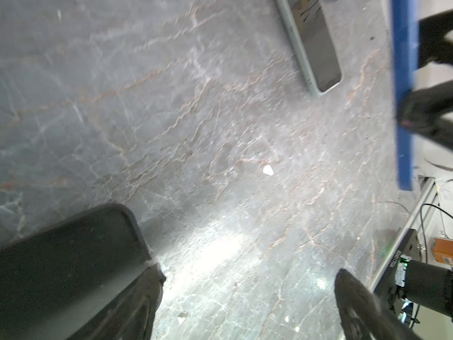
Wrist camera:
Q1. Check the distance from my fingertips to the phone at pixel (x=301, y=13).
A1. 26.7 cm.

